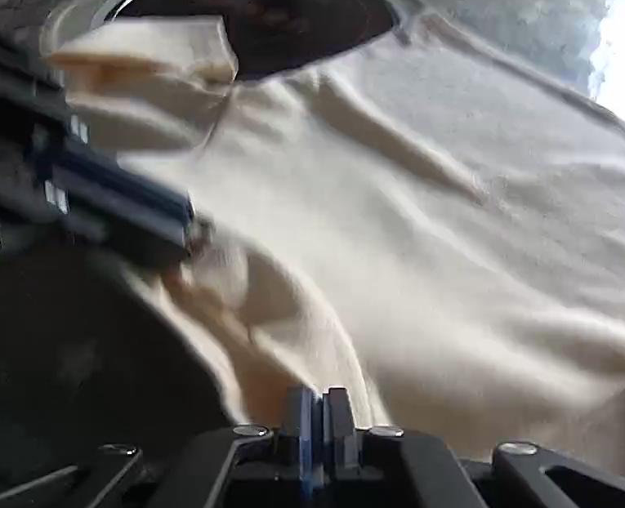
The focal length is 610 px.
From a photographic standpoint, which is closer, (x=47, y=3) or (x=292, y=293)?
(x=292, y=293)

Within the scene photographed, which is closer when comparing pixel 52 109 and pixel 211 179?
pixel 52 109

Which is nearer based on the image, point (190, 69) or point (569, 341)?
point (569, 341)

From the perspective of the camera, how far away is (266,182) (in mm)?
288

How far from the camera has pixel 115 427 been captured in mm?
206

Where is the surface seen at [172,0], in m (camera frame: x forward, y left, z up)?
(0.479, 0.119, 0.217)

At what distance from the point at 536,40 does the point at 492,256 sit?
275 millimetres

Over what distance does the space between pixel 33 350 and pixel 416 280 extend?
0.525 ft

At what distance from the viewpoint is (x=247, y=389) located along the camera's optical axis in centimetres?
16.8

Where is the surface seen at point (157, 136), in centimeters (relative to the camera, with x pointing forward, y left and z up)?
(30.8, 8.1, 6.2)

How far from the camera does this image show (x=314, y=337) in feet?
0.61

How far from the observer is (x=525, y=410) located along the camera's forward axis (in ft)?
0.64

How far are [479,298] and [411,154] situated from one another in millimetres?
100

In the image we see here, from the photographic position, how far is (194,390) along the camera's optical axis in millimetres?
216

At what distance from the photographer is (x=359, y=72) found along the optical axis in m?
0.38

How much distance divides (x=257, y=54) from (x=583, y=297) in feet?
0.91

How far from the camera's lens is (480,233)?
0.27m

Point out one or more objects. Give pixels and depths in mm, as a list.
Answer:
- black inset (265, 6): 471 mm
